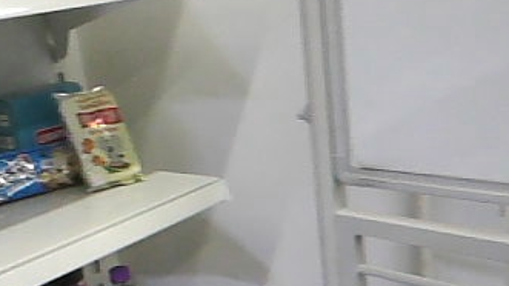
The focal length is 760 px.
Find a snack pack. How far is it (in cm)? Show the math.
Pixel: (89, 113)
Edge pixels: (84, 91), (116, 184)
Apparent size = sqrt((116 - 84)^2 + (184 - 91)^2) = 98 px
True size ≈ 15.6 cm
Depth = focal length * true size / apparent size = 760 * 15.6 / 98 = 121.0 cm
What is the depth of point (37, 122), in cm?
120.7
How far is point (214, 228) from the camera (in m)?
1.39
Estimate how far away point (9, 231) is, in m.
1.00
